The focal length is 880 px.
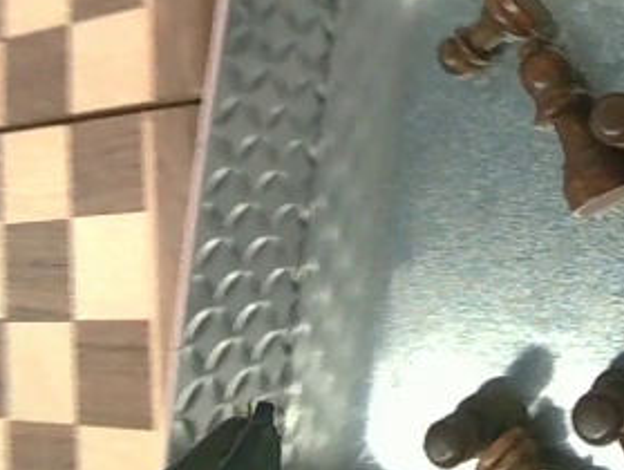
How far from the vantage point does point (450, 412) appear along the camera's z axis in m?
0.222

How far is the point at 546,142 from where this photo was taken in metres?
0.205

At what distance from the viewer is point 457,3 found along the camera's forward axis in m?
0.218

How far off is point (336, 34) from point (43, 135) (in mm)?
96

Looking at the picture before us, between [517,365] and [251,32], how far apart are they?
102 millimetres

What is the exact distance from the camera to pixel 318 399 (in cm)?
24.2

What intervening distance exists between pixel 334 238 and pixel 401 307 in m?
0.027

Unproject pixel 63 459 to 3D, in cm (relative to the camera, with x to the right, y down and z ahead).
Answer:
(-6.9, 6.3, 27.0)

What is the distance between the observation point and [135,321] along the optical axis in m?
0.253

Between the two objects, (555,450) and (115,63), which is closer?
(555,450)

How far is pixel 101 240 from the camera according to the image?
259mm

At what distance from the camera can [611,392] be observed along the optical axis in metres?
0.183

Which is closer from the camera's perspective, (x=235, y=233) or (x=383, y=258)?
(x=235, y=233)

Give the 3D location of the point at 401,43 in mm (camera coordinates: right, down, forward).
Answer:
(24, -50, 227)

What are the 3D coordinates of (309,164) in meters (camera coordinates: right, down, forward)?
(0.000, -0.019, 0.231)

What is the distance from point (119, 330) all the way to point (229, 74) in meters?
0.089

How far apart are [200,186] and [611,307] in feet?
0.321

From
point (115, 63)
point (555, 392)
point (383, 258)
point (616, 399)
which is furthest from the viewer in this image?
point (115, 63)

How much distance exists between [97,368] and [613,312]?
14.5cm

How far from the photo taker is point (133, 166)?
9.92 inches

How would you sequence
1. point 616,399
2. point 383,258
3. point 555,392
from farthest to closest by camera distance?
point 383,258 → point 555,392 → point 616,399

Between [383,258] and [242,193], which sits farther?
[383,258]

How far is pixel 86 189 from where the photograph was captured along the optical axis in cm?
26.3
